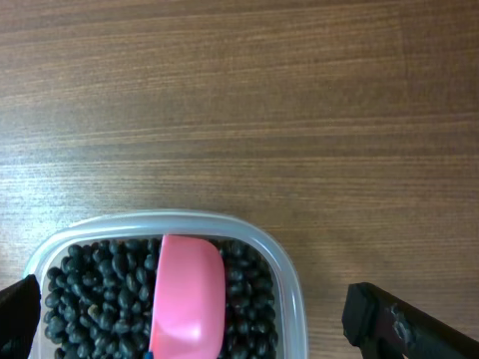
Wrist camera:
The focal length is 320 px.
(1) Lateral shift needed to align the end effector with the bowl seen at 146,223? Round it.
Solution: 0.03 m to the left
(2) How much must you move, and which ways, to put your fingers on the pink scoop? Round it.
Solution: 0.00 m to the left; 0.05 m down; 0.04 m forward
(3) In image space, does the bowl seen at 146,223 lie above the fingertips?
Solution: yes
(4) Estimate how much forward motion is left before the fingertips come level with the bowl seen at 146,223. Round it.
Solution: 0.08 m
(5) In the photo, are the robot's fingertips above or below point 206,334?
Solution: above
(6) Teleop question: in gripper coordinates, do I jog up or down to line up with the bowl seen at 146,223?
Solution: down
